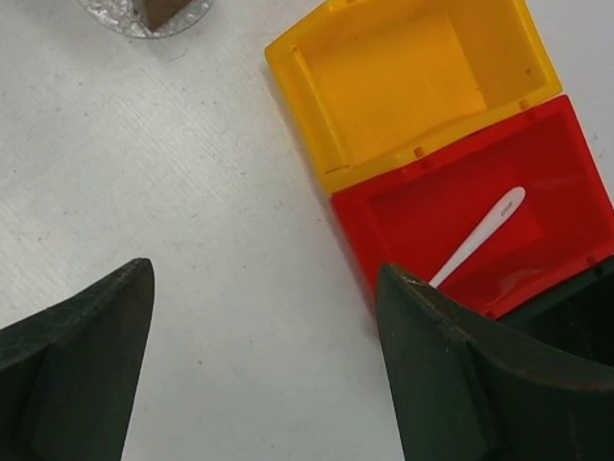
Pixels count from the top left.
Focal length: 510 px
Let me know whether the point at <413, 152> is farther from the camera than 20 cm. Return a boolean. True
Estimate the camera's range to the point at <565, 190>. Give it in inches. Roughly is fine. 16 in.
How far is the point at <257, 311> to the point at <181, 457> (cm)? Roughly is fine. Just about 12 cm.
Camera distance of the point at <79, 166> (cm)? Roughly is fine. 37 cm or so.
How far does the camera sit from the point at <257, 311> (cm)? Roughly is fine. Somewhere near 40 cm.
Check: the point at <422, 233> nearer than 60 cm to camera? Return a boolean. True
